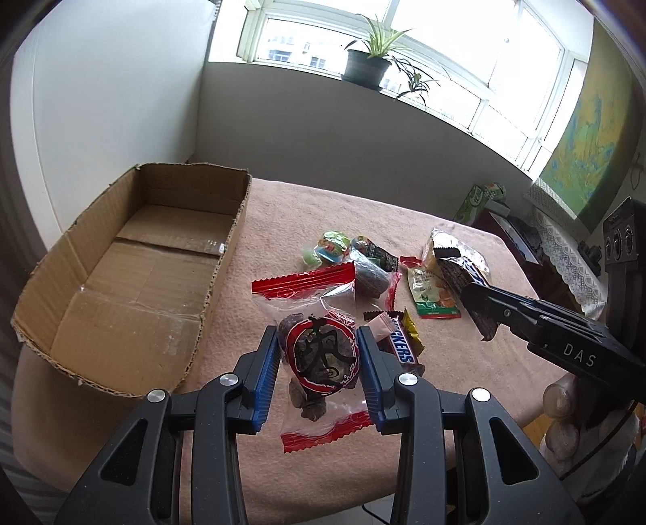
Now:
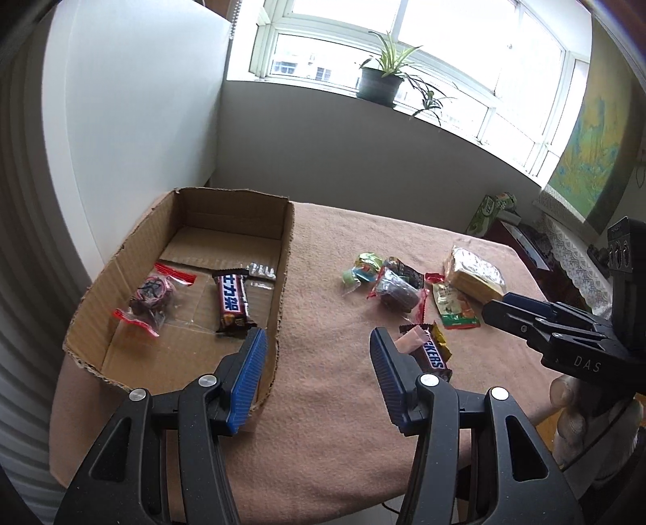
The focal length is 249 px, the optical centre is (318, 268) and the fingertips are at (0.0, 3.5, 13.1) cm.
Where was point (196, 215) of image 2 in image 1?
[155, 192]
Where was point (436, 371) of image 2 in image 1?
[405, 366]
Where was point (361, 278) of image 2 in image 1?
[324, 258]
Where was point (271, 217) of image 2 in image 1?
[229, 192]
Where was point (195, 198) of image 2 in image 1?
[155, 174]
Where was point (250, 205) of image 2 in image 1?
[208, 180]
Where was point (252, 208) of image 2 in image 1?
[210, 183]
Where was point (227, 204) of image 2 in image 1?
[186, 180]
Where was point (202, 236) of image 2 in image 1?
[160, 213]
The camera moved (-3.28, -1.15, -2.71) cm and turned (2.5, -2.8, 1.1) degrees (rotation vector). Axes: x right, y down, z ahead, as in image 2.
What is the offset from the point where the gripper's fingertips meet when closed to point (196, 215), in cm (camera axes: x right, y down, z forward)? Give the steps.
Match in image 1: (155, 192)
Lens distortion: too large to triangulate
Depth by eye ≈ 30.8 cm
Right of the camera ≈ -16.9 cm
Down from the camera ≈ -7.3 cm
Offset = (right, down, depth) - fingertips = (-16.9, -7.3, 30.8) - (0.0, 3.5, 13.1) = (-16.9, -10.8, 17.7) cm
Between the fingers? no
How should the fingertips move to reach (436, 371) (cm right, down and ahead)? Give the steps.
Match in image 1: (405, 366)
Lens distortion: too large to triangulate
Depth by eye ≈ 21.9 cm
Right of the camera ≈ 12.1 cm
Down from the camera ≈ 10.6 cm
Offset = (right, down, depth) - fingertips = (12.1, 10.6, 21.9) - (0.0, 3.5, 13.1) = (12.1, 7.1, 8.8) cm
Between the fingers? no
